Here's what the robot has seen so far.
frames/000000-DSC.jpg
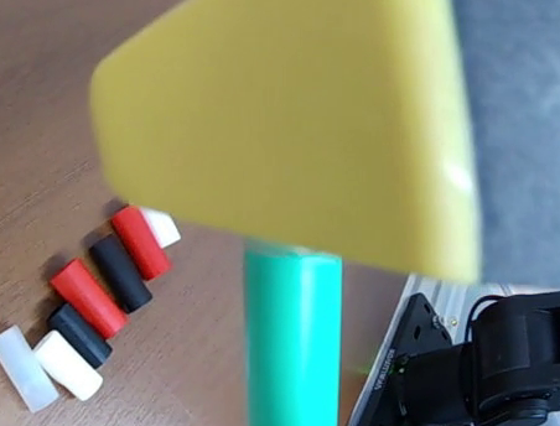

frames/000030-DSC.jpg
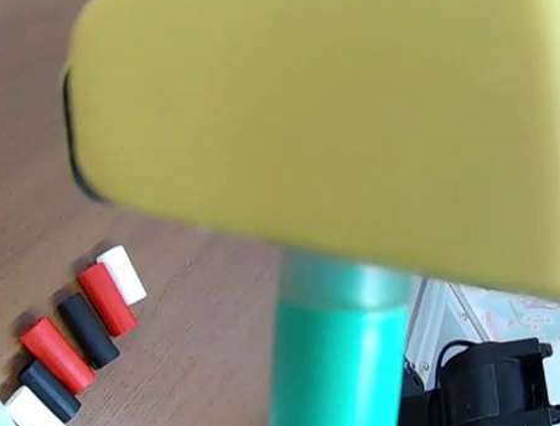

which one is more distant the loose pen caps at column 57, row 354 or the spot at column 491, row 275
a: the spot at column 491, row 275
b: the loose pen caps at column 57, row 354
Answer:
b
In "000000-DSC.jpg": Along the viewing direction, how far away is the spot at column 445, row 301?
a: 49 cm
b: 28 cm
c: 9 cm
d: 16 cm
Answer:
a
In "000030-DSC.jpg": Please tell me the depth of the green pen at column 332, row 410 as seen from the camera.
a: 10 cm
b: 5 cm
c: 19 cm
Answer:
b
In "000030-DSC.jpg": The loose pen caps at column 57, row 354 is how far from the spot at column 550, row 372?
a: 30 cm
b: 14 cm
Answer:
a
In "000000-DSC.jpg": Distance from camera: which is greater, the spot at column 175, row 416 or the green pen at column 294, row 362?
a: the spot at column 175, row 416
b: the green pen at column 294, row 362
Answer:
a
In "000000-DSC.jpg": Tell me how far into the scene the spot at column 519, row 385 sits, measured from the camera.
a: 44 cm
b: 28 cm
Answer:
b
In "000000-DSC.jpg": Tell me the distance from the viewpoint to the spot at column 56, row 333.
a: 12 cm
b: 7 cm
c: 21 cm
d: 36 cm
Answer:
c
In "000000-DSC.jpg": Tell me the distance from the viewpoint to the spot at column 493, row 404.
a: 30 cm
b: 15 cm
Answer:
a
